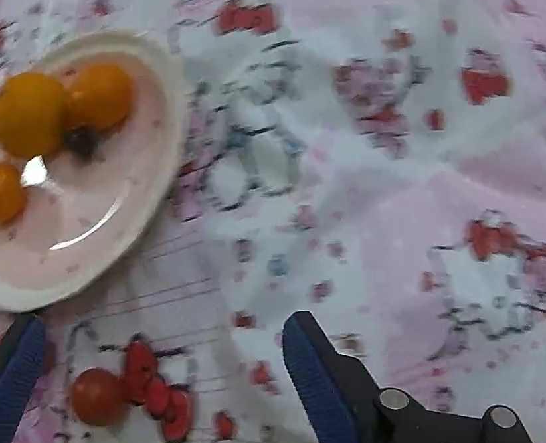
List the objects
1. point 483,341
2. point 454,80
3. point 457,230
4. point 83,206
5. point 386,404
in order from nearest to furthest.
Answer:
point 386,404, point 483,341, point 457,230, point 454,80, point 83,206

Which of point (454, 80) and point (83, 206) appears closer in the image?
point (454, 80)

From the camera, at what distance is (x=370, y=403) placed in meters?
0.080

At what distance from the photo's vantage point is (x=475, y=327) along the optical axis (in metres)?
0.146

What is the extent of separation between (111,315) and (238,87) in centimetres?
13.8

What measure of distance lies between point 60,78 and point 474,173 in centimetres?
27.5

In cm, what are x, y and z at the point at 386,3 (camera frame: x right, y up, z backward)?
(7.0, 11.6, -19.8)

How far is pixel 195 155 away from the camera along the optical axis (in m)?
0.215

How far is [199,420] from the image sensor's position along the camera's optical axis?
0.549ft

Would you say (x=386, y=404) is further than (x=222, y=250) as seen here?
No

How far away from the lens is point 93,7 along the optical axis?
0.267 meters

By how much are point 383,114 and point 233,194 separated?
0.279 feet

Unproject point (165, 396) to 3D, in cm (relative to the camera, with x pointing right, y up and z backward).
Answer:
(-4.7, -8.3, -17.7)

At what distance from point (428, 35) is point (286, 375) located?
6.98 inches

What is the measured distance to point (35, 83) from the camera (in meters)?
0.221

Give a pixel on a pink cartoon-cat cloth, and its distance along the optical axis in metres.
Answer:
[412,143], 0.191 metres

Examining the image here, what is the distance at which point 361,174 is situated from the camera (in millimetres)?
188

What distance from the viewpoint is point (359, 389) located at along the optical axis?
84mm
